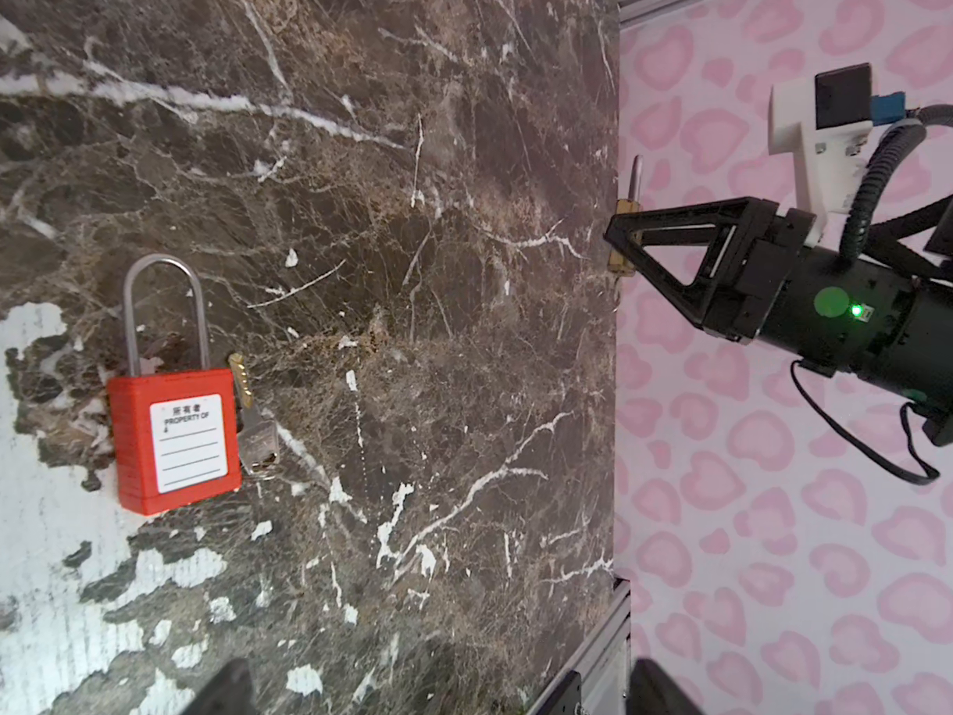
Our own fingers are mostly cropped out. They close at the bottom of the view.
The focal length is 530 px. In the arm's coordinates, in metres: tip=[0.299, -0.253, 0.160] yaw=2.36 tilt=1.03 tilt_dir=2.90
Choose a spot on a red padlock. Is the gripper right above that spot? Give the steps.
Red padlock: at (177, 448)
Going straight down, the gripper lands at: (68, 545)
Gap right in the image: about 0.026 m
Gap up in the image: about 0.030 m
Image right, in the arm's axes = (cos(yaw), sin(yaw)) = (cos(2.36), sin(2.36)) = (-0.710, 0.704)
Image up, in the arm's axes = (-sin(yaw), cos(yaw)) = (-0.704, -0.710)
Move = gap right * image right + gap up * image up = 0.026 * (-0.710, 0.704) + 0.030 * (-0.704, -0.710) = (-0.040, -0.003) m
New position = tip + move = (0.299, -0.253) + (-0.040, -0.003) = (0.259, -0.256) m
Distance to move = sqrt((-0.040)^2 + (-0.003)^2) = 0.040 m
Lined up (within 0.02 m)? 0.040 >= 0.02, so no
